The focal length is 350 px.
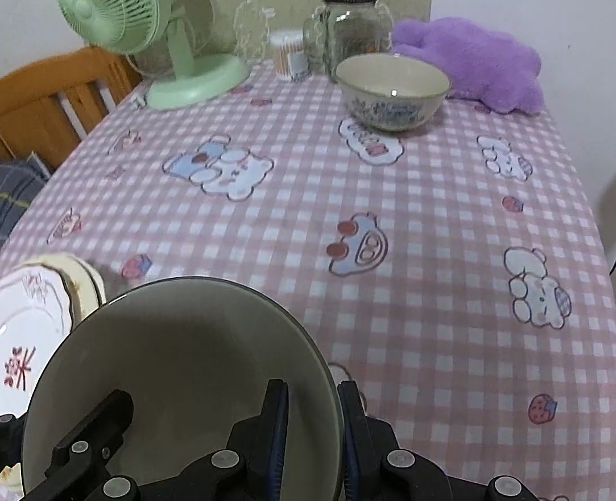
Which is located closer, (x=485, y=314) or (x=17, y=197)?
(x=485, y=314)

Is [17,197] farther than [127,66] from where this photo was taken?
Yes

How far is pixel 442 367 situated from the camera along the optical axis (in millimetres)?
216

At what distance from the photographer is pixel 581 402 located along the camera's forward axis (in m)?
0.184

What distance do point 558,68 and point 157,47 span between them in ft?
2.326

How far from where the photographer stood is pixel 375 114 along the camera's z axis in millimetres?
332

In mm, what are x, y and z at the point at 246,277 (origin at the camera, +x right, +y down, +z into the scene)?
(-49, 21, 274)

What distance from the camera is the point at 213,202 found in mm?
331

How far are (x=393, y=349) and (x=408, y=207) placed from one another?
136 mm

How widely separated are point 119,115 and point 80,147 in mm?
85

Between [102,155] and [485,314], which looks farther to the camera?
[102,155]

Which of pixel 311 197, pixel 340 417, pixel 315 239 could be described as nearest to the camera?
pixel 340 417

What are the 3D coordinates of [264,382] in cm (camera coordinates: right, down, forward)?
(-1.7, 5.1, 12.9)

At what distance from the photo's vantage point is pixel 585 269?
253mm

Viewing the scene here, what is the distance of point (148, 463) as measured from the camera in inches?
5.00

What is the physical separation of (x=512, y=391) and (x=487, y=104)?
1.259 ft

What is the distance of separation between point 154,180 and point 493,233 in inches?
13.85

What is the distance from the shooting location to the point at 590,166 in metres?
0.503

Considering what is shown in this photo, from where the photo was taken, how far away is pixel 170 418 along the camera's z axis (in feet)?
0.450

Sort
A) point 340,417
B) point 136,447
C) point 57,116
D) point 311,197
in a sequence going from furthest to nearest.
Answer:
point 57,116 → point 311,197 → point 136,447 → point 340,417

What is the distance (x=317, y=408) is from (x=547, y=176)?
1.251ft

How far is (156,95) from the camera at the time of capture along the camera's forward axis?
482 mm

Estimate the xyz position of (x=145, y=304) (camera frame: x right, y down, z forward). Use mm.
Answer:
(-67, 21, 133)
